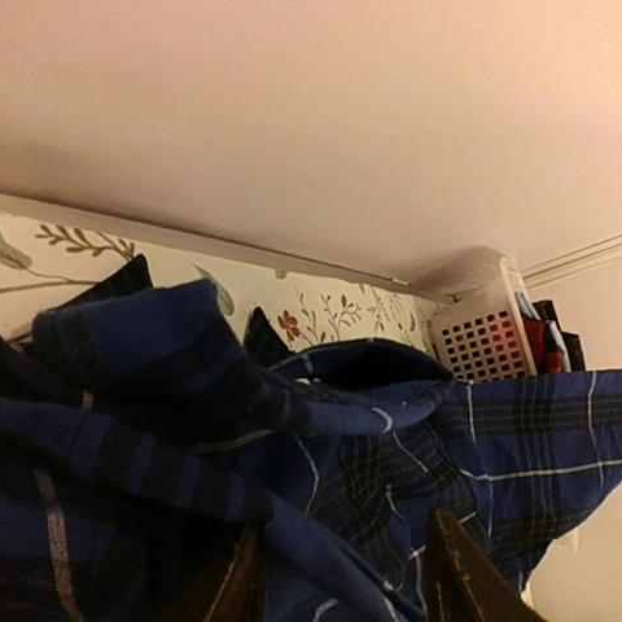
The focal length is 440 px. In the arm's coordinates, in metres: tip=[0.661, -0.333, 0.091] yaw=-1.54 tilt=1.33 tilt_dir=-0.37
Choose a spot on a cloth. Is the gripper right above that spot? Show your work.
Cloth: pixel (82, 511)
Going straight down, the gripper lands at: (317, 531)
Offset right in the picture ≈ -0.038 m
Offset up in the picture ≈ -0.003 m
Picture right, in the arm's axes = (cos(yaw), sin(yaw)) = (cos(-1.54), sin(-1.54)) = (0.031, -1.000)
Picture up, in the arm's axes = (-sin(yaw), cos(yaw)) = (1.000, 0.031)
Move = offset right × picture right + offset up × picture up = -0.038 × (0.031, -1.000) + (-0.003) × (1.000, 0.031) = (-0.004, 0.038) m
New position = tip + move = (0.661, -0.333) + (-0.004, 0.038) = (0.657, -0.295) m
Distance to move = √((-0.004)² + 0.038²) = 0.038 m
Lined up (within 0.02 m)? 0.038 ≥ 0.02, so no
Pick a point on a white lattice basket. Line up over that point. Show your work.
White lattice basket: pixel (480, 337)
Going straight down, the gripper lands at: (317, 531)
Offset right in the picture ≈ 0.291 m
Offset up in the picture ≈ 0.223 m
Picture right, in the arm's axes = (cos(yaw), sin(yaw)) = (cos(-1.54), sin(-1.54)) = (0.031, -1.000)
Picture up, in the arm's axes = (-sin(yaw), cos(yaw)) = (1.000, 0.031)
Move = offset right × picture right + offset up × picture up = 0.291 × (0.031, -1.000) + 0.223 × (1.000, 0.031) = (0.232, -0.284) m
New position = tip + move = (0.661, -0.333) + (0.232, -0.284) = (0.893, -0.617) m
Distance to move = √(0.232² + (-0.284)²) = 0.367 m
Lined up already (within 0.02 m)? 0.367 ≥ 0.02, so no
